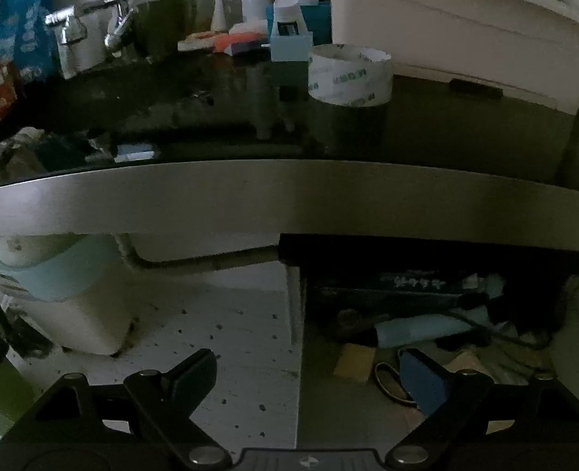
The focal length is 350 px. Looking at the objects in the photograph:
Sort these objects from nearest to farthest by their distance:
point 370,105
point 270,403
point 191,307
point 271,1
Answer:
point 370,105 → point 271,1 → point 270,403 → point 191,307

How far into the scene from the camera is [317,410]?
14.97 inches

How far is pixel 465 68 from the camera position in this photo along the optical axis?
1.158 ft

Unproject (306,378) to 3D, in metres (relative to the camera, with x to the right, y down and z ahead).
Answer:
(0.021, 0.182, 0.415)

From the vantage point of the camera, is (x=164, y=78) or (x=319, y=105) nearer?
(x=319, y=105)

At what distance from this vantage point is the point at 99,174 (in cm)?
24.5

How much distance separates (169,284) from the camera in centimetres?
112.2

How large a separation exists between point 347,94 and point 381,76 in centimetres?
3.6

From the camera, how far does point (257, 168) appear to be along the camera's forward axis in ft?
0.775

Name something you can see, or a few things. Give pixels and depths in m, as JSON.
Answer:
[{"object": "faucet", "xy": [122, 19], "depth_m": 0.515}, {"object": "blue liner", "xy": [66, 277], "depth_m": 0.592}, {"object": "tan block", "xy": [354, 363], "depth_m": 0.425}, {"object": "counter", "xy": [264, 191], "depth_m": 0.249}, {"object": "tape roll", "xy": [350, 75], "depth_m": 0.275}, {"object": "white storage box", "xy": [463, 29], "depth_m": 0.315}]

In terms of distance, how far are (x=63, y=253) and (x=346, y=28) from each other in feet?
1.981

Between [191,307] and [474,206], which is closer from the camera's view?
[474,206]

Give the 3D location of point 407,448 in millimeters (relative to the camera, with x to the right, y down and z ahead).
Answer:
(24, 43, 57)

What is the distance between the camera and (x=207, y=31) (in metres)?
0.568

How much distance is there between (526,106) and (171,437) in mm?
480

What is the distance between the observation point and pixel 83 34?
396 mm

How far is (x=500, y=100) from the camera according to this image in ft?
1.130
